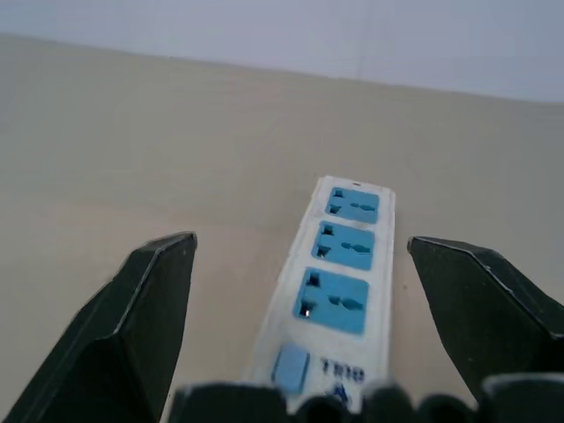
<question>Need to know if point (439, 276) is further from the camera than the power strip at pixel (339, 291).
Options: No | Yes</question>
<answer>No</answer>
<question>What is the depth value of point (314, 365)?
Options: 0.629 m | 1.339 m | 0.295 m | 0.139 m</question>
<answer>0.139 m</answer>
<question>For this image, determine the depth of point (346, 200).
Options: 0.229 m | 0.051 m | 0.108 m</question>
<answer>0.229 m</answer>
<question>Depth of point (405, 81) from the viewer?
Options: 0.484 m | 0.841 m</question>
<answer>0.484 m</answer>
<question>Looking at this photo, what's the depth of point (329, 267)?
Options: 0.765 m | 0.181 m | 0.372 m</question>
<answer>0.181 m</answer>
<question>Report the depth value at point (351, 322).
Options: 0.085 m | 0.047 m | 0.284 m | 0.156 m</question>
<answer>0.156 m</answer>
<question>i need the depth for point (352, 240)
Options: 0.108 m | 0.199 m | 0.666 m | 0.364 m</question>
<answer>0.199 m</answer>
